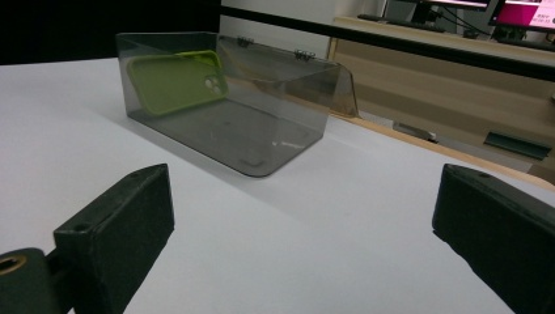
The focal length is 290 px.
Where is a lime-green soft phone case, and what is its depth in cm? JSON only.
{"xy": [178, 81], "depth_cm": 28.9}
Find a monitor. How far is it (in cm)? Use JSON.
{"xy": [529, 15], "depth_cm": 126.7}
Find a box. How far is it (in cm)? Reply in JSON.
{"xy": [237, 96], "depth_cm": 25.4}
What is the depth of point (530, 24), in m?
1.272
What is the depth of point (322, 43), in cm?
144.9
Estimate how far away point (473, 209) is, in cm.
7.8
